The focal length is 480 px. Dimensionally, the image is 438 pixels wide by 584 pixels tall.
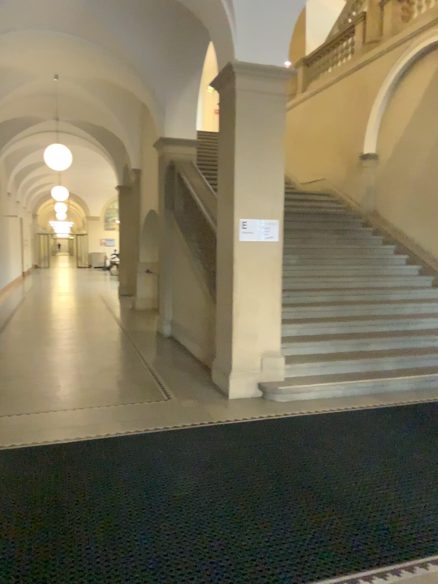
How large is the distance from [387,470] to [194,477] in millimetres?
1355

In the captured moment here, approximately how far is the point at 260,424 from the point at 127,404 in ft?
4.24

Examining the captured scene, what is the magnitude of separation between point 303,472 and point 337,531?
26.4 inches

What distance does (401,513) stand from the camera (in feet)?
9.29

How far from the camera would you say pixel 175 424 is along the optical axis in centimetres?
416

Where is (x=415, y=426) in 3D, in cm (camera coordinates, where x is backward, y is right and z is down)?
(-419, 172, 123)

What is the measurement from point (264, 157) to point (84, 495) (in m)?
3.40

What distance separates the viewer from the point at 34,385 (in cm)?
485

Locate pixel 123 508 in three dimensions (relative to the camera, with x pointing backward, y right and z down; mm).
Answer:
(-2830, -558, 1311)

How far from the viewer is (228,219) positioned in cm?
488

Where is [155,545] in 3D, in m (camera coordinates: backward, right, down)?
(-2.50, -0.33, 1.35)

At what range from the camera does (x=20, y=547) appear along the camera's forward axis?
2471 millimetres

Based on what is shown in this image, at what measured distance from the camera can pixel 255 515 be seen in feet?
9.12

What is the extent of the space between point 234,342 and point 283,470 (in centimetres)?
171

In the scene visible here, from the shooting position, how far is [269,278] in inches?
194

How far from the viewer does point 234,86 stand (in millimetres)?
4664

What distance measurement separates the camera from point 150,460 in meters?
3.45
